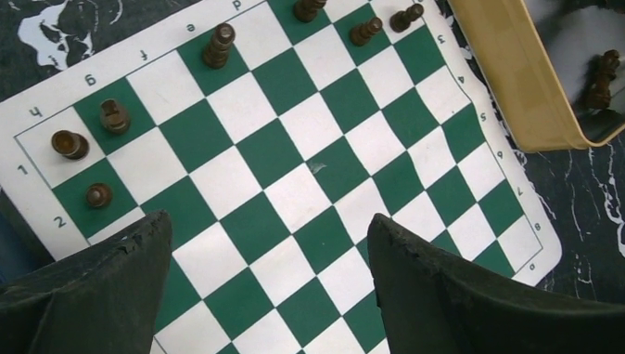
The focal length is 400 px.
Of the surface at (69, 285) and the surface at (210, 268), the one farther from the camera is the surface at (210, 268).
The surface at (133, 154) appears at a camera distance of 24.5 cm.
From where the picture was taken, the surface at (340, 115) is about 29.9 cm away.
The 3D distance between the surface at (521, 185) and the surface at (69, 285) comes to 36.8 cm.
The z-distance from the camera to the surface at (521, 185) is 36.4 cm.
